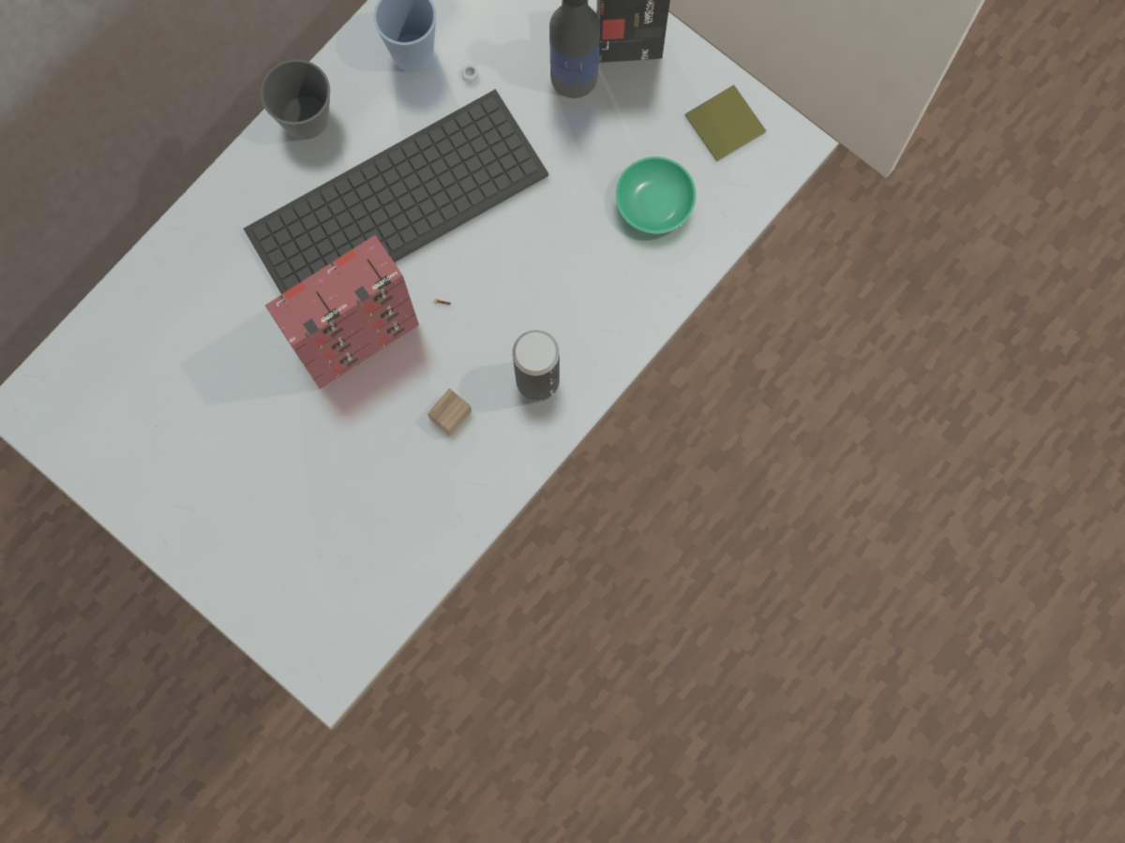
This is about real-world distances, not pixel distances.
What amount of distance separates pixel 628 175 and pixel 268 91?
0.450 meters

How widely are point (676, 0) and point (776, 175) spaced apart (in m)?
0.885

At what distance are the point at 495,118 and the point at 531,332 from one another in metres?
0.332

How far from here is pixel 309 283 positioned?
1746 mm

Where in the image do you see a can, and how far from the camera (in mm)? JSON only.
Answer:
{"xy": [536, 364], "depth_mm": 1793}

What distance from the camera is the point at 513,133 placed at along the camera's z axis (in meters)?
1.981

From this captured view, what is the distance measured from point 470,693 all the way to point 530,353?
0.924 meters

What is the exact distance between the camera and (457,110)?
1.988 metres

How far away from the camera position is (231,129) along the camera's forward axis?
240.6cm

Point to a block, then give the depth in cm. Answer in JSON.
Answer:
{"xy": [449, 412], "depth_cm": 188.4}

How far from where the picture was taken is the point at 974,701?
100.48 inches

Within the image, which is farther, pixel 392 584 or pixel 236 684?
pixel 236 684

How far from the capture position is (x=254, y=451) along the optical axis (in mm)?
1910

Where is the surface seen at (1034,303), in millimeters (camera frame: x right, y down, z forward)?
(795, -198, 2694)

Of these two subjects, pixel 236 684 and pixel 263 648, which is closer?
pixel 263 648

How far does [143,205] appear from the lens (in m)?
2.341

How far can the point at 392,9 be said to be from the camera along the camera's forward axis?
195.9 cm

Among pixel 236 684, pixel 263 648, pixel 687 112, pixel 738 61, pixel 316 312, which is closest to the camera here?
pixel 316 312

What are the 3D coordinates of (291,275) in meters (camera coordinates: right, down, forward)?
(-0.329, -0.177, 1.942)
